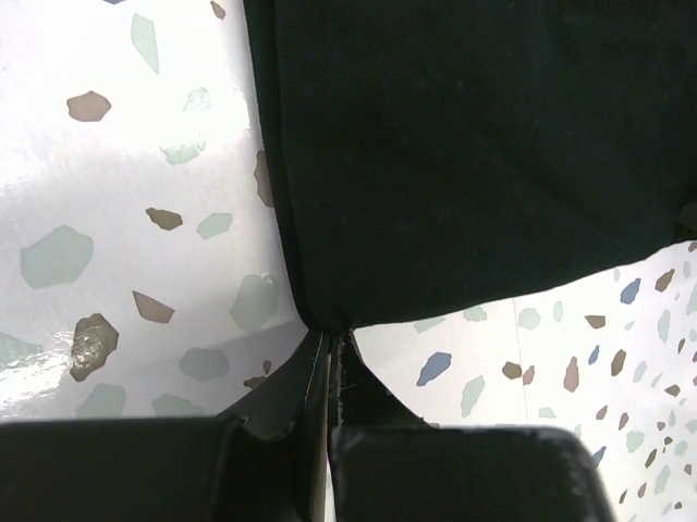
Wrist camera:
how far away is the spot at pixel (345, 104) from the camera in this shot
A rough figure will do. 0.14 m
How far is the spot at pixel (566, 494) from me, looking through this camera? A rough figure will do. 0.03 m
In this image, which is closer: the spot at pixel (244, 237) or the spot at pixel (456, 270)? The spot at pixel (244, 237)
Let me know the depth of the spot at pixel (520, 227). A rough figure will do. 0.18 m
Which object lies further away from the lens, the spot at pixel (626, 123) or the spot at pixel (179, 318)? The spot at pixel (626, 123)
Now find how far the spot at pixel (520, 227) is from the spot at pixel (456, 270). A rough figure will do. 0.04 m
Tell me the distance between the spot at pixel (179, 318) and the spot at pixel (345, 104). A rough figure will do. 0.09 m
